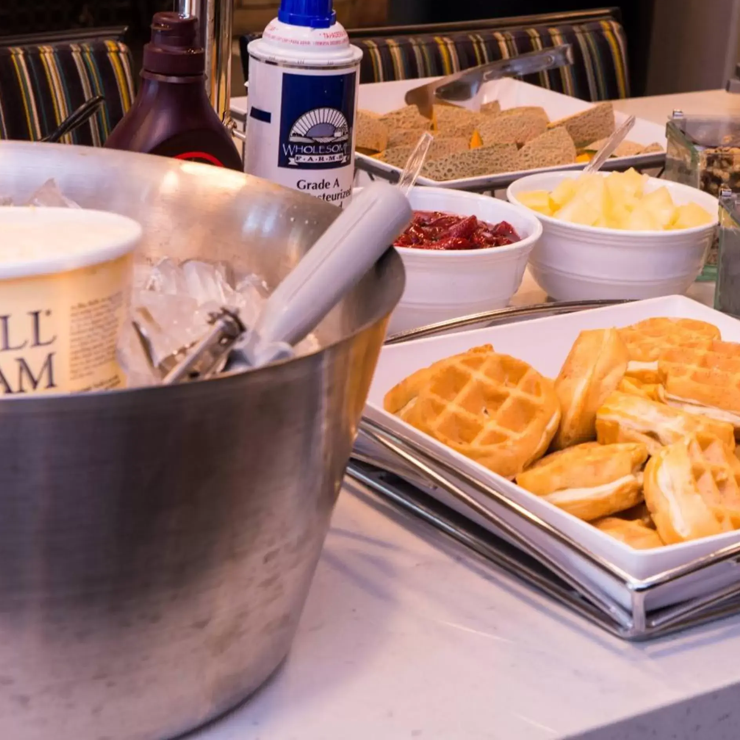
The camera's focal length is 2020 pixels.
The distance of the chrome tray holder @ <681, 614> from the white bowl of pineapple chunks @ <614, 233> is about 44.6cm.
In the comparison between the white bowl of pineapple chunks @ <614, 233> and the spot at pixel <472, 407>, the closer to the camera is the spot at pixel <472, 407>.
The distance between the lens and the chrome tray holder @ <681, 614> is 105.3cm.
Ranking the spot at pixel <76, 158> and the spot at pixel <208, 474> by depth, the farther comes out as the spot at pixel <76, 158>.
